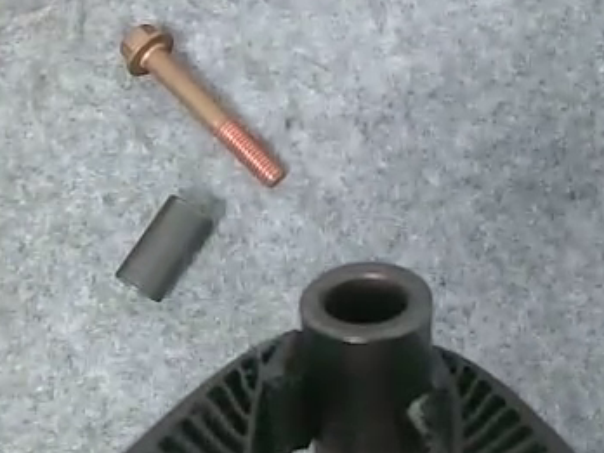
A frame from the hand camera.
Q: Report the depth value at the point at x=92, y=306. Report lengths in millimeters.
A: 289
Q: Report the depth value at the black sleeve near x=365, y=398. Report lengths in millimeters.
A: 121
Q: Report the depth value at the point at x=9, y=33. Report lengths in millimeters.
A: 318
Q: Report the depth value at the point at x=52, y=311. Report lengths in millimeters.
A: 291
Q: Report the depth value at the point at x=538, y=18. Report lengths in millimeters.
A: 293
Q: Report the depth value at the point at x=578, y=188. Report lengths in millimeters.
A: 277
